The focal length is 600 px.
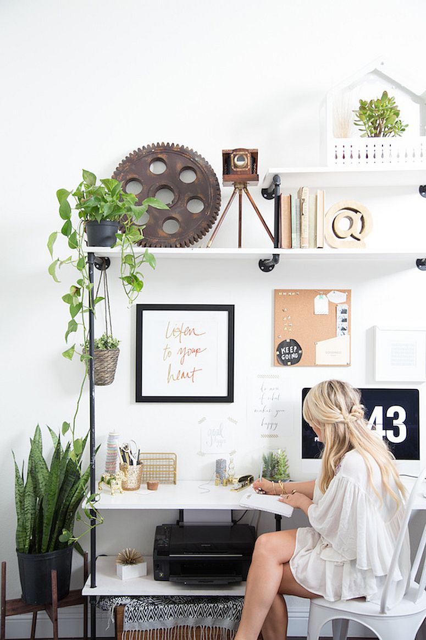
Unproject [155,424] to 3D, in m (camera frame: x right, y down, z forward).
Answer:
(-0.24, 0.44, 2.57)

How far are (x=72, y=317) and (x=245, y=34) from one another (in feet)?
4.67

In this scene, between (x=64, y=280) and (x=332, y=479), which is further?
(x=64, y=280)

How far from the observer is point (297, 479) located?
2564mm

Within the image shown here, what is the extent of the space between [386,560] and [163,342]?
1200 mm

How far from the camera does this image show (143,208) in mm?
2166

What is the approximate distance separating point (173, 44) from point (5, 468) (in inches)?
76.3

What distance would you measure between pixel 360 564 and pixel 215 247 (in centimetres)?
136

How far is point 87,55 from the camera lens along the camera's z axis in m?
2.57

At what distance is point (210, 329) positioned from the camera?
2.57 meters

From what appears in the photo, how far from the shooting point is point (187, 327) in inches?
101

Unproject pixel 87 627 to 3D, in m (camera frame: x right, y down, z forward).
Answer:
(-0.51, 1.24, 2.43)

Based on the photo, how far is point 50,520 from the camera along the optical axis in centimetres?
230

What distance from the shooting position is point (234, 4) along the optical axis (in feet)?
8.46

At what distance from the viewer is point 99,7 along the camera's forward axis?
2564mm

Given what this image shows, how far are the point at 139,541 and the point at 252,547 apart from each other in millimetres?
559

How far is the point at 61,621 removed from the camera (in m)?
2.55

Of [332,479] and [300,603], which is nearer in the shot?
[332,479]

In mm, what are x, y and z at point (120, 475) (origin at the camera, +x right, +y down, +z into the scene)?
(-360, 604, 2352)

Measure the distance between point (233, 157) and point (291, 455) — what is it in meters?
1.25
